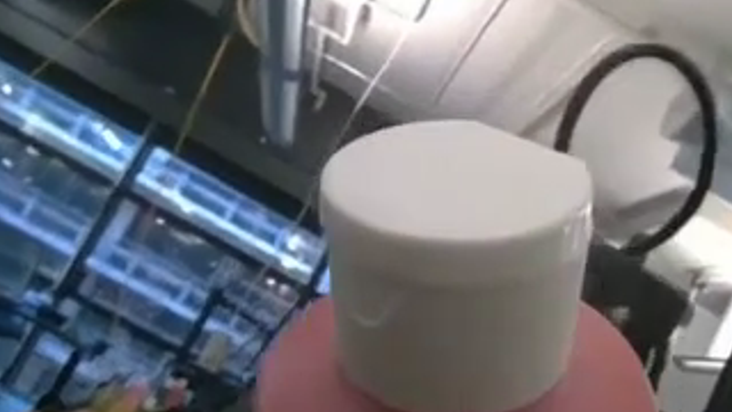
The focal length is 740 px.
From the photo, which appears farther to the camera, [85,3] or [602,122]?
[85,3]

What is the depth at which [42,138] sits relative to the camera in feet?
15.26

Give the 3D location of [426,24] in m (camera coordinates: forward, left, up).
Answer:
(3.851, -0.309, 0.911)

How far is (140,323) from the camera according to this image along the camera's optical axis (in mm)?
4435

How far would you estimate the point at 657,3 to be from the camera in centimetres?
291.2

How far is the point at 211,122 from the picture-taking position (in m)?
4.80

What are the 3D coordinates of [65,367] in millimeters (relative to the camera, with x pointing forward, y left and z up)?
(4246, 1734, -933)

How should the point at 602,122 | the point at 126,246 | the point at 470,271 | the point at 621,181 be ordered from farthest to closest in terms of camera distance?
the point at 126,246, the point at 621,181, the point at 602,122, the point at 470,271

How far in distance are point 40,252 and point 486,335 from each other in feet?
15.81

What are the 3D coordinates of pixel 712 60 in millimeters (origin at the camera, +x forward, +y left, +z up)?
(3035, -1412, 588)

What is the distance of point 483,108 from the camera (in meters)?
4.35

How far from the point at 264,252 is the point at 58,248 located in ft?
3.99

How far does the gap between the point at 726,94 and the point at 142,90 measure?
3384mm

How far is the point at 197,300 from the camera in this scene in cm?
452.9

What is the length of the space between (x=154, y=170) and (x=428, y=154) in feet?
15.75

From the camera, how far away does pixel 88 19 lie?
481.3 cm

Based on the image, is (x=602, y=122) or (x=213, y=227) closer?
(x=602, y=122)

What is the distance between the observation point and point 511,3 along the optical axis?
3365 millimetres

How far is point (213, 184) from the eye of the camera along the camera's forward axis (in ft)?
15.47

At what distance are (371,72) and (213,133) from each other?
107.4 cm

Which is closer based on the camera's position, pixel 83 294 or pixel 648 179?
pixel 648 179

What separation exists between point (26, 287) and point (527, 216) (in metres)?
4.79

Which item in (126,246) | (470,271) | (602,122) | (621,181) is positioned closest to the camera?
(470,271)
